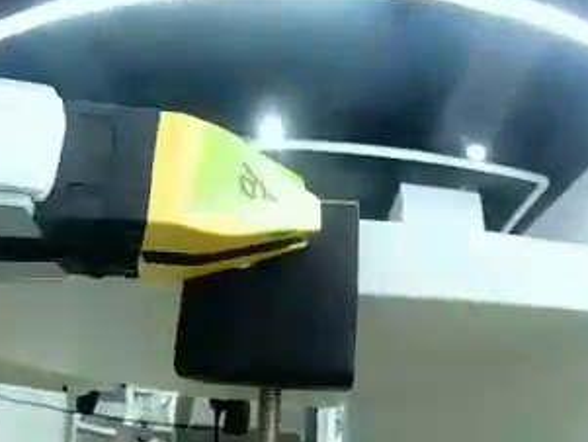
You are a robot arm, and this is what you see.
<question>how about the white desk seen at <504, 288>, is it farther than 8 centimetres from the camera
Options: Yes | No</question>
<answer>Yes</answer>
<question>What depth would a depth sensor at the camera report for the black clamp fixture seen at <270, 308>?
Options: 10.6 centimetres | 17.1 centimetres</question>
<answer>10.6 centimetres</answer>
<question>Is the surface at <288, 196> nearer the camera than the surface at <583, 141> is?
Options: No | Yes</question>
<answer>Yes</answer>
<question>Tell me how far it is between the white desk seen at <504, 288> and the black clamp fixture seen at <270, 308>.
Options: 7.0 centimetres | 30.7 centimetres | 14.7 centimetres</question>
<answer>7.0 centimetres</answer>
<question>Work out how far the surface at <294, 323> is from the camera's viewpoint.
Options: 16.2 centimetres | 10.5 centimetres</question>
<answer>10.5 centimetres</answer>
